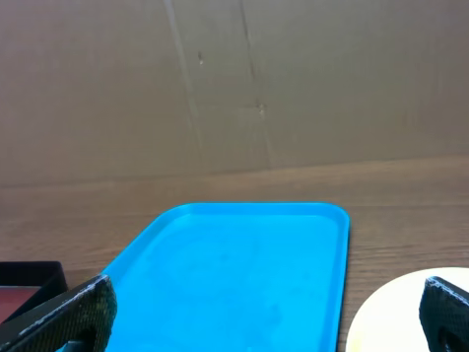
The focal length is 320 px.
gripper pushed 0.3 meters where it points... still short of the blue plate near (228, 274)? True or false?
False.
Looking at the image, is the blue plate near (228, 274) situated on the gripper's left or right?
left
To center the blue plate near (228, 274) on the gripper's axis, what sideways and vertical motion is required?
Left: 0.047 meters, down: 0.193 meters.
